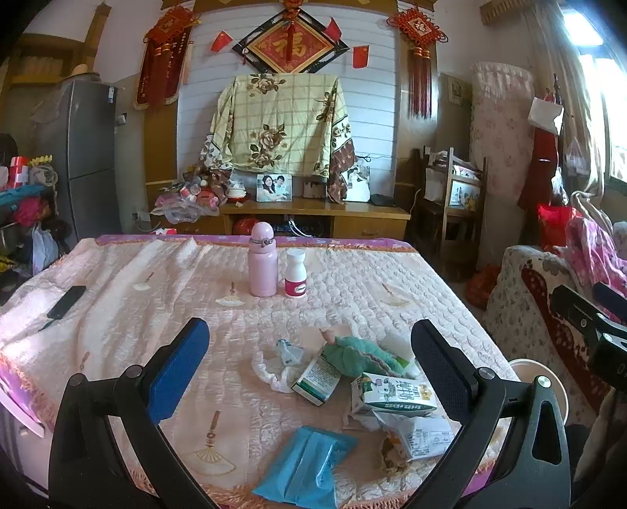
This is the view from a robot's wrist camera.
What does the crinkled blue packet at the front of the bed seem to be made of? It seems to be made of thin, shiny plastic.
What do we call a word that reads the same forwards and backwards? A word that reads the same both ways is called a palindrome.
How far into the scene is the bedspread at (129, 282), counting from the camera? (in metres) 0.53 meters
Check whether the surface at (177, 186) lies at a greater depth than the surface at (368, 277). yes
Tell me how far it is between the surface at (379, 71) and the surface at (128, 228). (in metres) 2.56 meters
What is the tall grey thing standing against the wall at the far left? It looks like a refrigerator.
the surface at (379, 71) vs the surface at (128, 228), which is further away the surface at (128, 228)
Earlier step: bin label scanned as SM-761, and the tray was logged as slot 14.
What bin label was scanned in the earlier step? SM-761
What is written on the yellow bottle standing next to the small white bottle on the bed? The bottle there is pink, not yellow.
